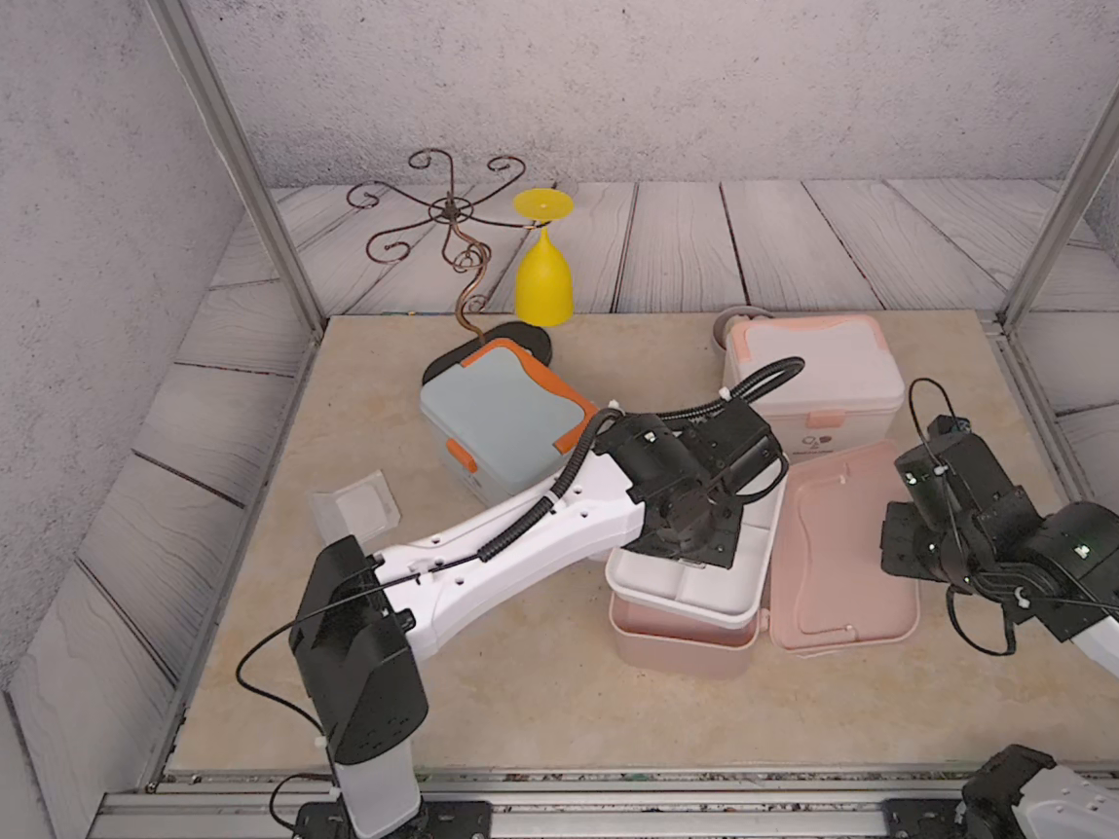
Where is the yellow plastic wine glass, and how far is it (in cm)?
(545, 292), 98.3 cm
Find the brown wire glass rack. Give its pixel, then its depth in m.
(453, 211), 0.924 m
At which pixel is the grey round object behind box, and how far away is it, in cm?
(722, 316), 114.6 cm
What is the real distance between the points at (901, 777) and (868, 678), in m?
0.103
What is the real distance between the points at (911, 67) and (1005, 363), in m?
0.519
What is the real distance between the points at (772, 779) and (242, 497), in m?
0.800
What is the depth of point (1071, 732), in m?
0.815
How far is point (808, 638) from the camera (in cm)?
88.7
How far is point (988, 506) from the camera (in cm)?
53.1
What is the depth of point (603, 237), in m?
1.150
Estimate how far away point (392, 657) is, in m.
0.418
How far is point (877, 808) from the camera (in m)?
0.783
